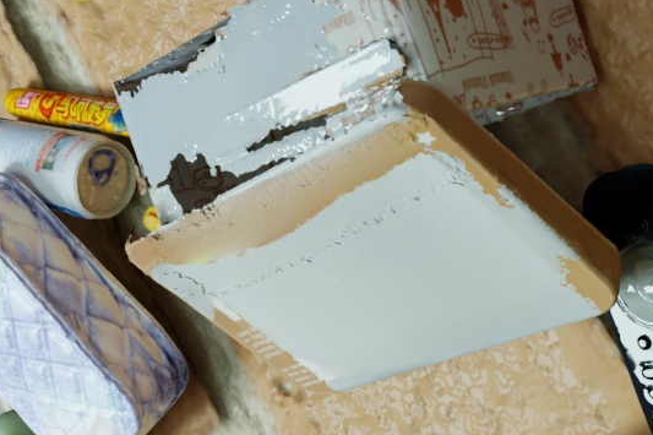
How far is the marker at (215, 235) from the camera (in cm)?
65.7
